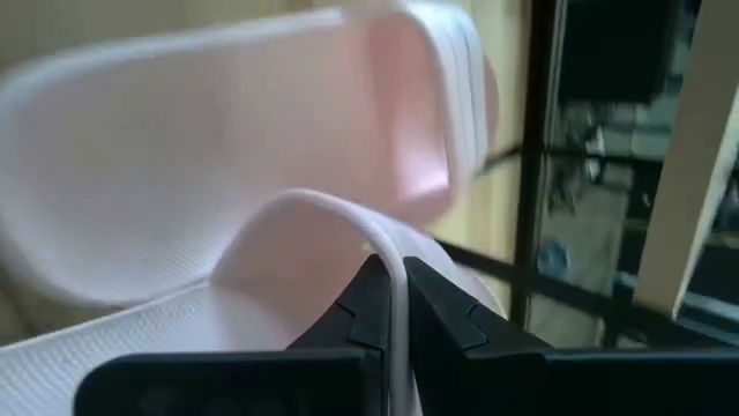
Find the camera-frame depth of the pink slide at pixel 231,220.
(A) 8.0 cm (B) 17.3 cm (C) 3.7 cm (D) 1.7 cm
B
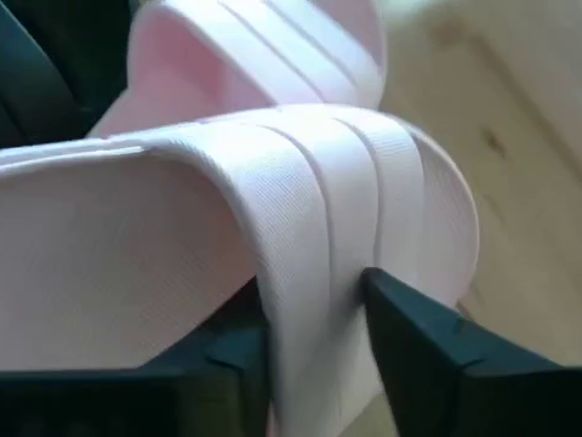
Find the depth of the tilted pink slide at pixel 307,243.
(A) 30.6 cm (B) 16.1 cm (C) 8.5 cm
C
